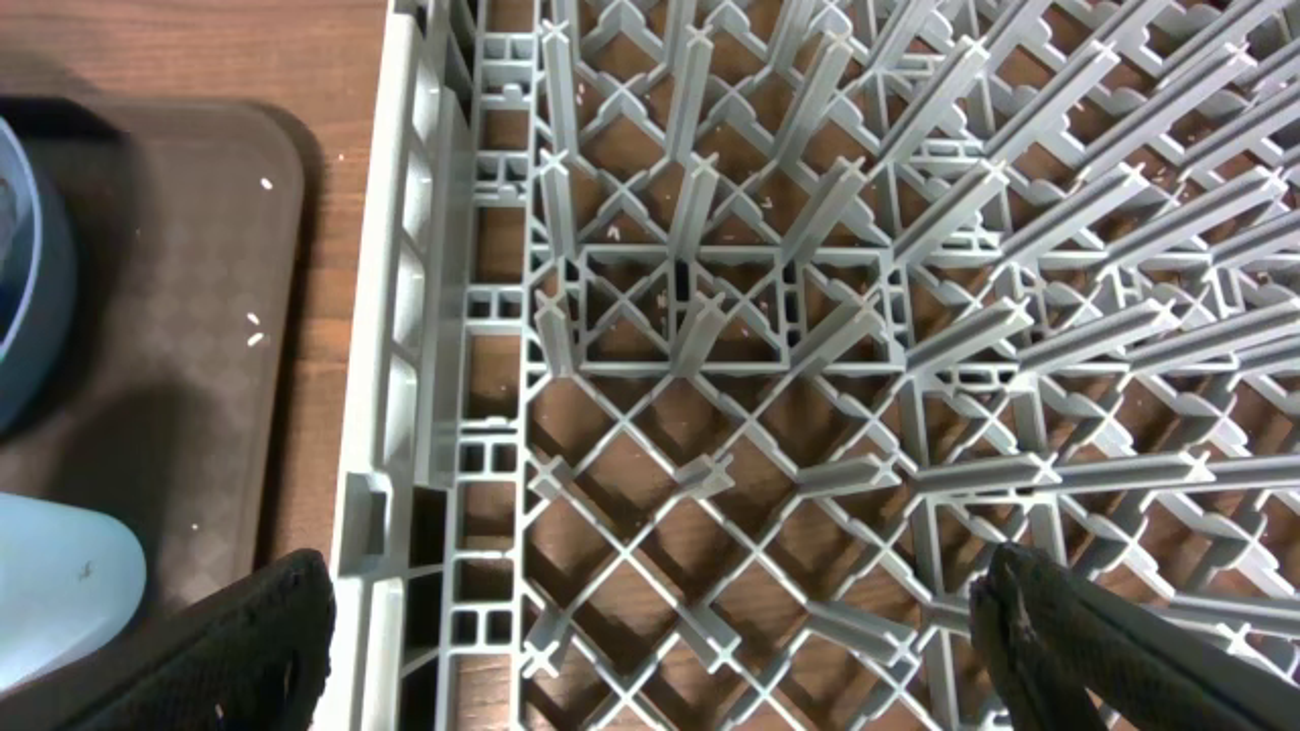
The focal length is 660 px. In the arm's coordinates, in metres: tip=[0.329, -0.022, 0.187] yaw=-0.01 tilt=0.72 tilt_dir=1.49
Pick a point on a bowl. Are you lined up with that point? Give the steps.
Bowl: pixel (37, 264)
Where the gripper would land if lowered straight down: (618, 574)
Gap right in the image ≈ -0.223 m
Gap up in the image ≈ 0.112 m
Image right, in the arm's axes = (cos(yaw), sin(yaw)) = (cos(-0.01), sin(-0.01)) = (1.000, -0.010)
Image up, in the arm's axes = (-sin(yaw), cos(yaw)) = (0.010, 1.000)
Move = gap right · image right + gap up · image up = -0.223 · (1.000, -0.010) + 0.112 · (0.010, 1.000) = (-0.222, 0.114) m
Target = tip + move = (0.329, -0.022) + (-0.222, 0.114) = (0.107, 0.092) m
Length of the move = √((-0.222)² + 0.114²) = 0.250 m
Lined up (within 0.02 m)? 0.250 ≥ 0.02, so no
